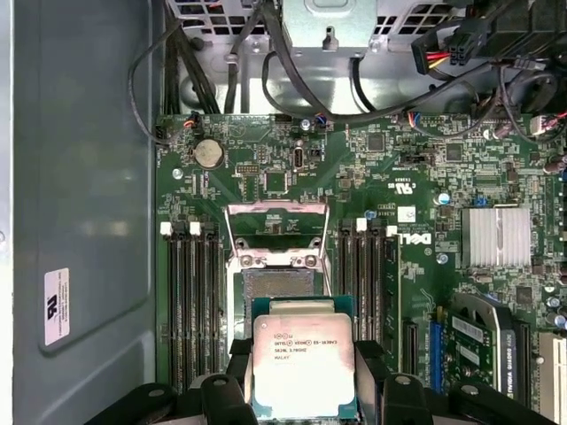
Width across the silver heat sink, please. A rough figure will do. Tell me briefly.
About 46 mm.

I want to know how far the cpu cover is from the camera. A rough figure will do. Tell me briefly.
The camera is 258 mm from the cpu cover.

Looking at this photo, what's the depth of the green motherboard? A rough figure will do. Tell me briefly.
The camera is 259 mm from the green motherboard.

